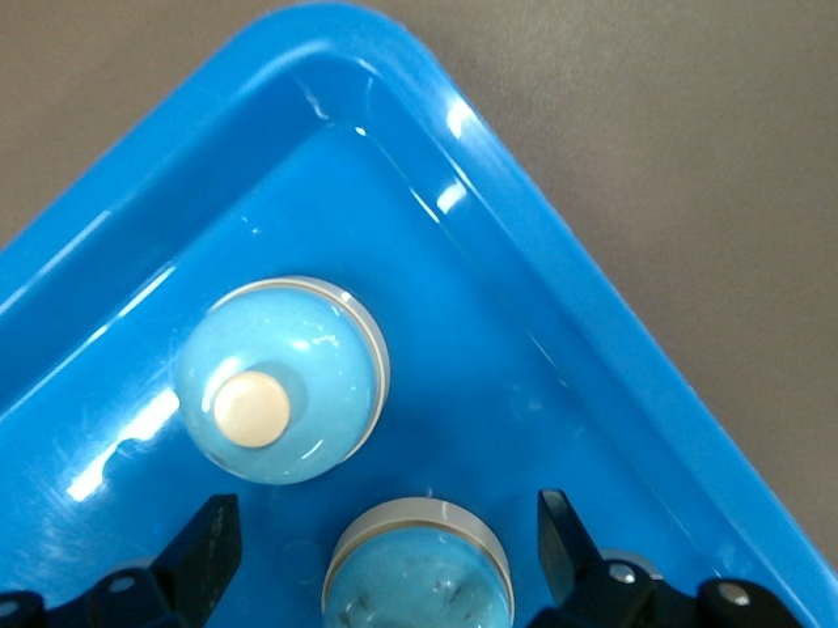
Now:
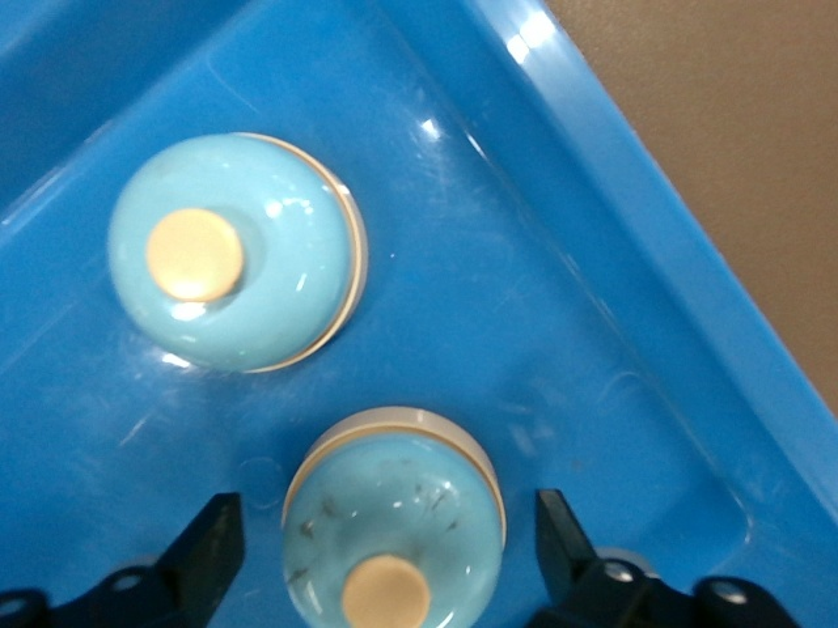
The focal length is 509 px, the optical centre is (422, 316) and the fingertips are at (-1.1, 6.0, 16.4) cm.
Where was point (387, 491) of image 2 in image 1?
[412, 587]
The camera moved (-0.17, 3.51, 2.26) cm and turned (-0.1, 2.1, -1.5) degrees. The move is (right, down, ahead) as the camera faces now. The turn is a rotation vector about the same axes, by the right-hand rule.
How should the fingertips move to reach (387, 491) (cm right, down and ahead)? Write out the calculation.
Match in image 1: (412, 587)
Lens distortion: small
Without the rotation = (412, 587) rotated by (0.1, -2.1, 1.5) degrees = (386, 586)
Shift in y = 586 - 491 = 95 px
Pixels from centre = 586 - 316 = 270 px
Depth = (focal length * move down - pixels from centre * move ahead) / shift = (509 * 3.51 - 270 * 2.26) / 95 = (1786.59 - 610.2) / 95 = 1176.39 / 95 = 12.4 cm
Right of the camera = (x - centre x) * depth / focal length = (387 - 422) * 12.4 / 509 = -0.9 cm
Down from the camera = (y - centre y) * depth / focal length = (491 - 316) * 12.4 / 509 = 4.3 cm
Offset = (right, down, depth) - fingertips = (-0.9, 4.3, 12.4) - (-1.1, 6.0, 16.4) = (0.2, -1.7, -4.0) cm
Would the fingertips close on that exact spot? no
